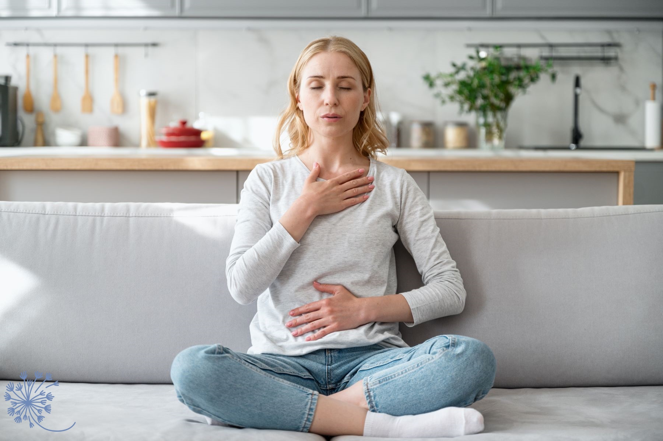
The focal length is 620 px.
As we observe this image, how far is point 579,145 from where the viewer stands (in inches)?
144

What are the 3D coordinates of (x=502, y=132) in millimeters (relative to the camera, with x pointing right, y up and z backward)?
(938, 483, -3406)

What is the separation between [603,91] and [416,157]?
5.52ft

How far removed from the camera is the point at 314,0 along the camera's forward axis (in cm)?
334

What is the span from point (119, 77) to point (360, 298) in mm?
2843

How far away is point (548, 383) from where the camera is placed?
1429mm

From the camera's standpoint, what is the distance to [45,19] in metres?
3.45

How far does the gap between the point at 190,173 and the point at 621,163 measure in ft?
5.63

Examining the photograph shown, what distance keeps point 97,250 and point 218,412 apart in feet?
1.85

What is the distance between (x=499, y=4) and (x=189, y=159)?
196cm

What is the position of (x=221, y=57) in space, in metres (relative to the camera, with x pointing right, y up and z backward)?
(-0.64, 0.95, -3.62)

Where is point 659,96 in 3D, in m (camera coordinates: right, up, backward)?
(1.93, 0.73, -3.66)

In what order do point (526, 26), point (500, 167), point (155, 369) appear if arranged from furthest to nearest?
point (526, 26)
point (500, 167)
point (155, 369)

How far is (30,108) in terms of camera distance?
362cm

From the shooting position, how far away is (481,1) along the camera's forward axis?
11.0 ft

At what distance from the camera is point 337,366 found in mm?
1283

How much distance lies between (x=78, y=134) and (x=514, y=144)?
2.55m

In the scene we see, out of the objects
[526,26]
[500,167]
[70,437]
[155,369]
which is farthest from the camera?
[526,26]

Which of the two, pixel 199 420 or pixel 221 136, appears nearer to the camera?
pixel 199 420

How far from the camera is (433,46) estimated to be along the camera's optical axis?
143 inches

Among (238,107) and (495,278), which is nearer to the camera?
(495,278)

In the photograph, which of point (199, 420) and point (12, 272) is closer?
point (199, 420)

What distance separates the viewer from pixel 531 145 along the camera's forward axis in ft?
12.1
